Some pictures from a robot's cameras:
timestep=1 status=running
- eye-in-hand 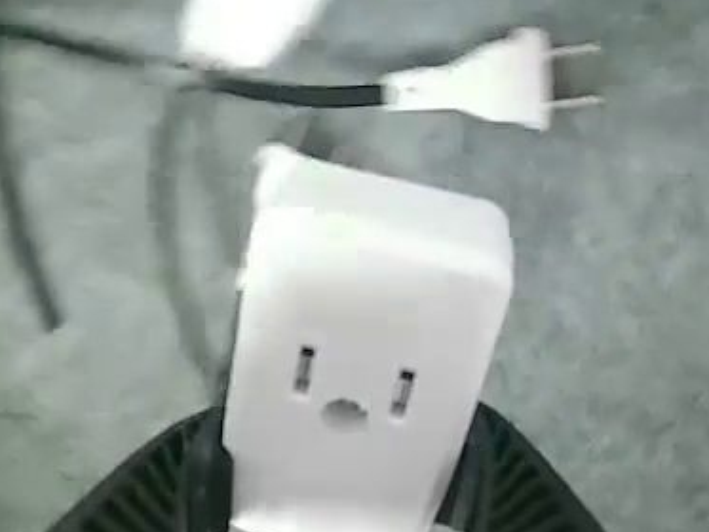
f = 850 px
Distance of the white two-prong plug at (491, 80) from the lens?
approx. 21.4 cm
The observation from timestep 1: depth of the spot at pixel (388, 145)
approx. 23.1 cm
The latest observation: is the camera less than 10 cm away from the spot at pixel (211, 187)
no
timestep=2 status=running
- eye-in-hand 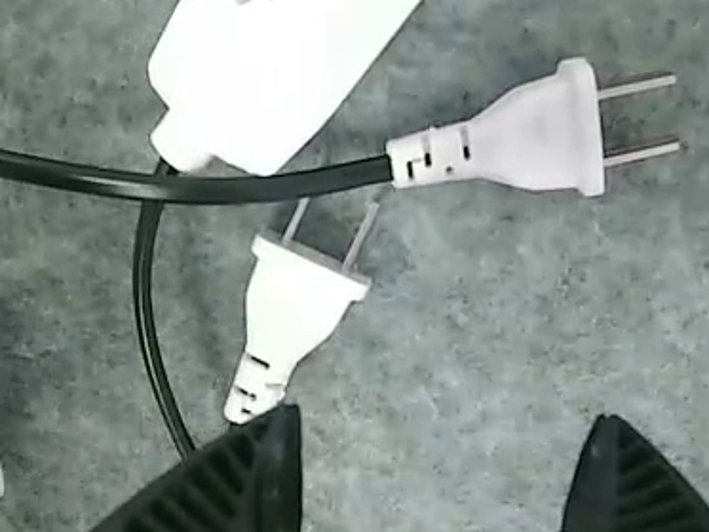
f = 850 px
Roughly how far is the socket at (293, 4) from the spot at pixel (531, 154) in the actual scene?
approx. 5.1 cm
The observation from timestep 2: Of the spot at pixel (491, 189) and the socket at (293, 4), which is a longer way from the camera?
the spot at pixel (491, 189)
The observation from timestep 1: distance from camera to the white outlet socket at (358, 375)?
approx. 11.1 cm
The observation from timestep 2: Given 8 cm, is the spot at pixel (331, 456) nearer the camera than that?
no
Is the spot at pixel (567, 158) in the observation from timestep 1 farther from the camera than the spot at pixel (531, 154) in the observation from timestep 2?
yes
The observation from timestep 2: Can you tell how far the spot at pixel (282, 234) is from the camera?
approx. 17.6 cm
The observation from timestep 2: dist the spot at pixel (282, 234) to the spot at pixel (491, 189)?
approx. 4.3 cm
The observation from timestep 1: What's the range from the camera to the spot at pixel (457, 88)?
approx. 21.4 cm
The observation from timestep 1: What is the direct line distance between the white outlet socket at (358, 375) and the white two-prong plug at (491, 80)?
approx. 12.3 cm
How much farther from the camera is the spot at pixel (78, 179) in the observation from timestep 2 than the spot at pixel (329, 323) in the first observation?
4.8 cm
